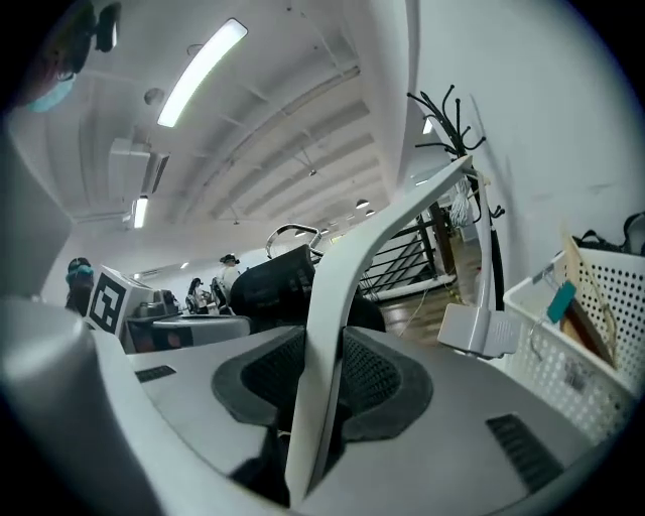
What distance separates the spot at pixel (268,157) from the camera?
Around 3.22 m.
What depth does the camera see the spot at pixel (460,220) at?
The camera is 0.51 m from the spot at pixel (460,220).
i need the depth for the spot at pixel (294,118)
About 2.33 m.
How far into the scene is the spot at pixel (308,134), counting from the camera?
About 2.87 m.
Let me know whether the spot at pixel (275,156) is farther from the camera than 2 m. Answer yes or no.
yes
